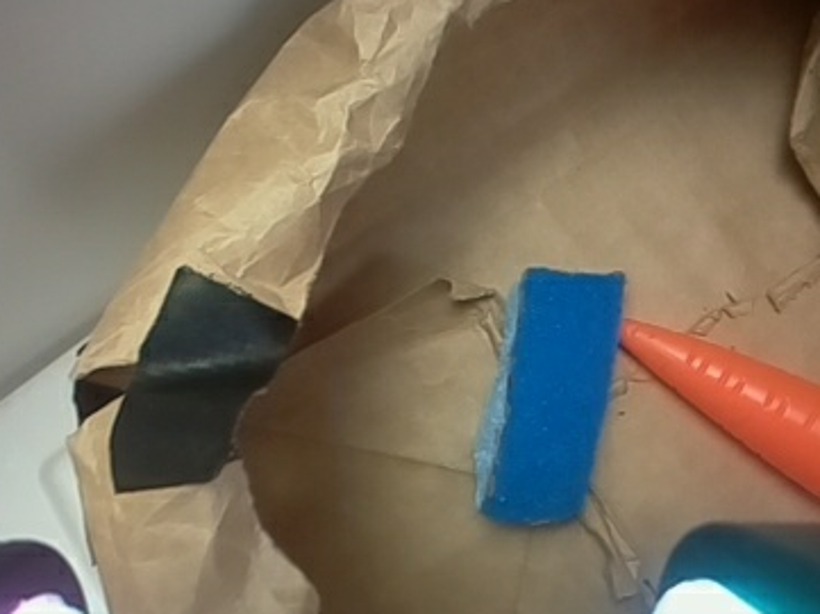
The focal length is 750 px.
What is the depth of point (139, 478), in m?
0.126
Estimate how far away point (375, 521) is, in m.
0.225
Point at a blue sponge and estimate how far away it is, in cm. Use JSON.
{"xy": [550, 392], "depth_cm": 19.8}
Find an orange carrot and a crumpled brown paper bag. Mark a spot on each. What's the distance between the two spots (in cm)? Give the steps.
Orange carrot: at (784, 424), depth ≈ 19.6 cm
Crumpled brown paper bag: at (344, 117), depth ≈ 13.4 cm
Difference in the image plane ≈ 13.3 cm
Depth difference = 19.6 - 13.4 = 6.2 cm
Total distance = √(difference in the image plane² + depth difference²) = √(13.3² + 6.2²) = 14.7 cm
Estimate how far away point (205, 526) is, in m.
0.126
